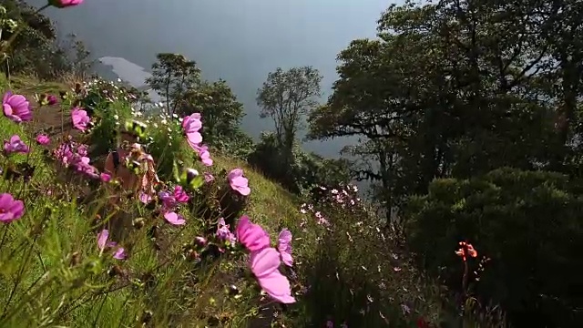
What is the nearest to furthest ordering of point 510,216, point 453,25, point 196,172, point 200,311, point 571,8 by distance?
point 196,172
point 200,311
point 510,216
point 571,8
point 453,25

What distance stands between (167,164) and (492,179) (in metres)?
2.80

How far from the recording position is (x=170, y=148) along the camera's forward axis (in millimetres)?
4410

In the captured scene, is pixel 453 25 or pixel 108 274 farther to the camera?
pixel 453 25

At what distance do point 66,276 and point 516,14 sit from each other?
9.82 metres

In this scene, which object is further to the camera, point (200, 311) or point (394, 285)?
point (394, 285)

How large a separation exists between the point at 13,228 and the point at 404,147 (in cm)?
932

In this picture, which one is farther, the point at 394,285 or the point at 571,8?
the point at 571,8

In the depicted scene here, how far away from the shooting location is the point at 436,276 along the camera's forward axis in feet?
12.9

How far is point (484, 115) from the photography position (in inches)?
349

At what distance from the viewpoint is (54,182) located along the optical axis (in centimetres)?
126

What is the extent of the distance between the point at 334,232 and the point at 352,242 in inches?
9.8

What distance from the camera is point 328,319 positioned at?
9.83ft

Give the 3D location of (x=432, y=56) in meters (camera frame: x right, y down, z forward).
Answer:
(2.73, -2.07, 10.17)

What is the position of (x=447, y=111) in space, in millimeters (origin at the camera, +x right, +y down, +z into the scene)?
(2810, -942, 9438)

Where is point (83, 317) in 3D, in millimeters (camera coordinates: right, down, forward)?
(-424, 313, 1069)

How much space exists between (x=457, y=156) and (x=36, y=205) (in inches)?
289

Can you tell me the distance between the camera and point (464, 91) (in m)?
9.55

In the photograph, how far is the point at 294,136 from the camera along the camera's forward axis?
20.7 metres

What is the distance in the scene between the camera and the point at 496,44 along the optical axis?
9.32 metres

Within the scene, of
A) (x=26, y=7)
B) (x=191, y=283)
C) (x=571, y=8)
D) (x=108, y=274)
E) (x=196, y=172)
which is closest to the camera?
(x=196, y=172)

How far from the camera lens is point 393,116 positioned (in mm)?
11094

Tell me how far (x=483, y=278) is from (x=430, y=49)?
723 cm
